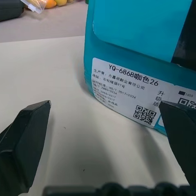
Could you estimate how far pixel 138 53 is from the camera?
95 millimetres

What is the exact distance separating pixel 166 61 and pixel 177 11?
0.084ft

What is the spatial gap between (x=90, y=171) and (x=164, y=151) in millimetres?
53

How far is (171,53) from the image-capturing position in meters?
0.085

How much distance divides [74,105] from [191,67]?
0.086 meters

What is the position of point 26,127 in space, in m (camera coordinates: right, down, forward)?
(-0.031, 0.013, 0.067)

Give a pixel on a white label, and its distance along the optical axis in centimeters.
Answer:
[132,96], 11.8 centimeters

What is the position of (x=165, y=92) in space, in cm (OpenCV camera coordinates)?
(4.3, -0.4, 10.4)

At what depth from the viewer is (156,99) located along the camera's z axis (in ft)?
0.362

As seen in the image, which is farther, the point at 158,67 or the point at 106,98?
the point at 106,98

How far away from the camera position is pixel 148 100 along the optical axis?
0.372 ft

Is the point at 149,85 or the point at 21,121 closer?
the point at 21,121

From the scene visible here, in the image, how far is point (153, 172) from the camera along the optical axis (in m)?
0.100

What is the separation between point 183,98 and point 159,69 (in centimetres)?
2.4

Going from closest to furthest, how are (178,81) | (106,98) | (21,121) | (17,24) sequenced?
1. (21,121)
2. (178,81)
3. (106,98)
4. (17,24)

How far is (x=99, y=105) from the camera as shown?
137mm

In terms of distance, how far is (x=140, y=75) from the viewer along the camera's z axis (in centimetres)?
10.6

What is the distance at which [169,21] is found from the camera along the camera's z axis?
0.078 meters
